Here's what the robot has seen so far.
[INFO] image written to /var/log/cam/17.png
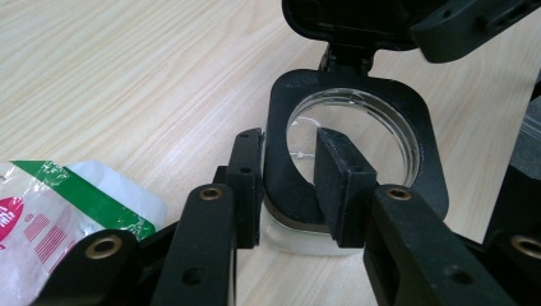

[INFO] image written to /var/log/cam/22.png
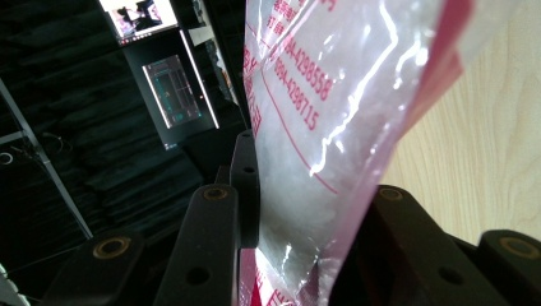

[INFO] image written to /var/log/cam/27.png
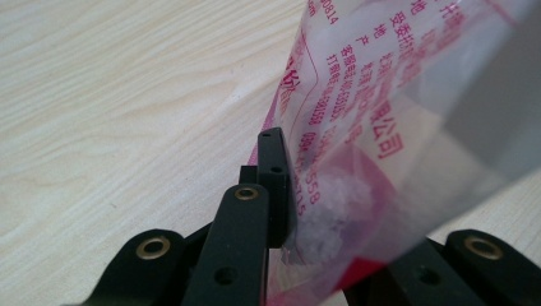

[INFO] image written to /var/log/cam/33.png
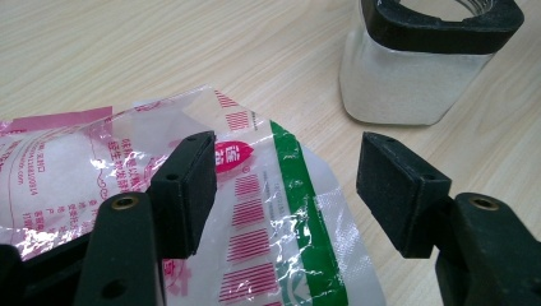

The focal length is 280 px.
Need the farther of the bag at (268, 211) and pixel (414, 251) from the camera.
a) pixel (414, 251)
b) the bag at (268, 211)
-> b
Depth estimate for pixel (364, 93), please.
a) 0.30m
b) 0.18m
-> b
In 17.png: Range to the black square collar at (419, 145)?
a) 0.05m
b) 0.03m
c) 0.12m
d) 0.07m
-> c
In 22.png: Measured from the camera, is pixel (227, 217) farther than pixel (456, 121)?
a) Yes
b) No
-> b
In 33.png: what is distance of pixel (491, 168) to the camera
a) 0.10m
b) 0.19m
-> b
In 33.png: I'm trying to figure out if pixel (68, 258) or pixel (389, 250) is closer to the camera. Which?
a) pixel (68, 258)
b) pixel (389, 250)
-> a
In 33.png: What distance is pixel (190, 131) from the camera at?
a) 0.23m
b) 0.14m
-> b
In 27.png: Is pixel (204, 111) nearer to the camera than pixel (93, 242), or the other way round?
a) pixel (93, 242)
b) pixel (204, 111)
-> a
